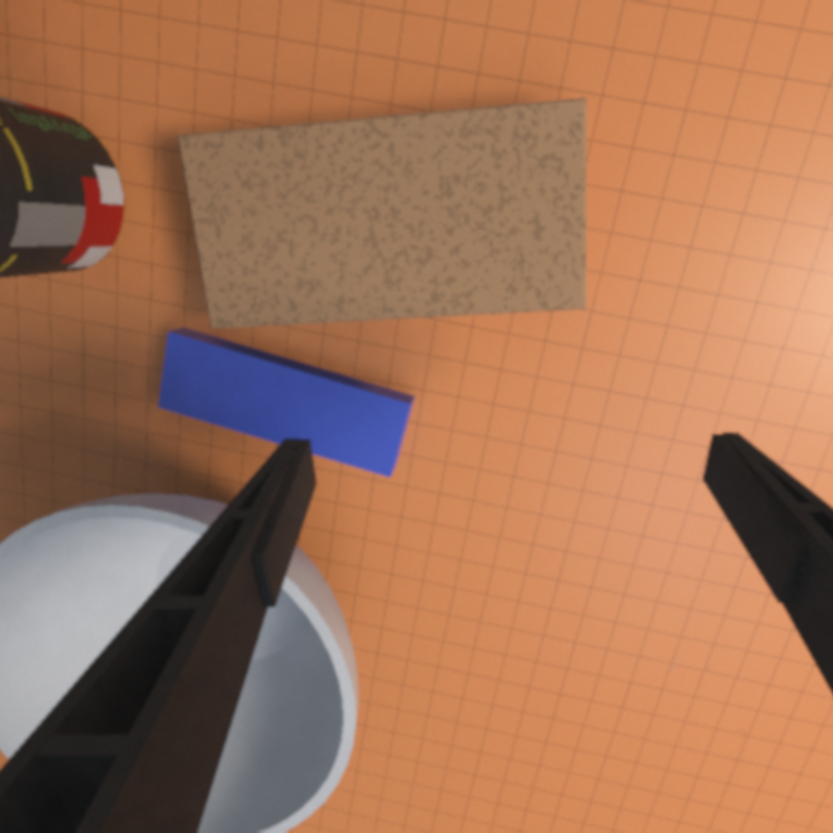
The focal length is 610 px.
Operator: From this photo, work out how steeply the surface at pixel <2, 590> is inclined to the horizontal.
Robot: ~77°
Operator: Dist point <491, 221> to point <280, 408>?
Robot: ~0.099 m
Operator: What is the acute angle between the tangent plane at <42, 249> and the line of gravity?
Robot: ~0°
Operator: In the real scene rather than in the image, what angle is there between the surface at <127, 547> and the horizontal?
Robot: ~52°
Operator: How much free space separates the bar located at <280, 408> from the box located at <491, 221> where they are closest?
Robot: ~0.010 m
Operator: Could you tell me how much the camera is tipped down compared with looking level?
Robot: ~71°
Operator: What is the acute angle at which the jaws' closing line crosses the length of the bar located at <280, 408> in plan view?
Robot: ~17°
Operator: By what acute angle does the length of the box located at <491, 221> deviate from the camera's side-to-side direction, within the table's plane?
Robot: ~5°
